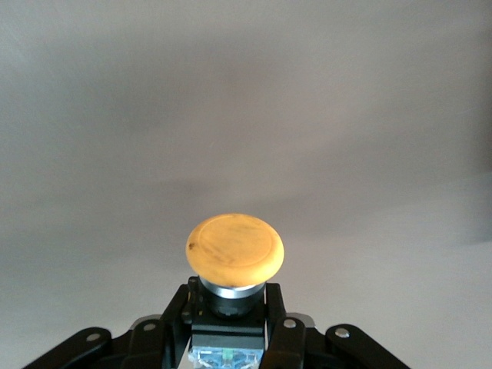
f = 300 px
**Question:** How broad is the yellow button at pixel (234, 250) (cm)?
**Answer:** About 3.9 cm.

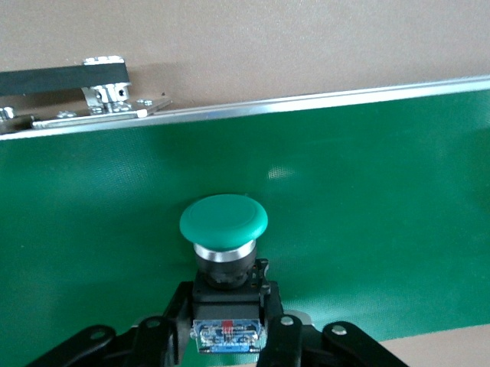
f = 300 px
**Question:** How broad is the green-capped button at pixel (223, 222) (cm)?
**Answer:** About 3.7 cm.

